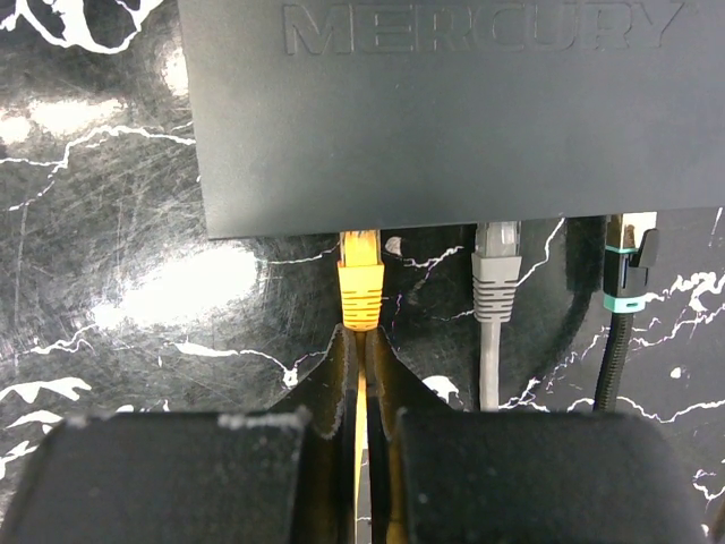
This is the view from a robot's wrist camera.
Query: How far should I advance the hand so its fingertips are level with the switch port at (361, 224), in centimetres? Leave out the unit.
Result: 0.6
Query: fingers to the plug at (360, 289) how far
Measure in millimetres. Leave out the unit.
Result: 20
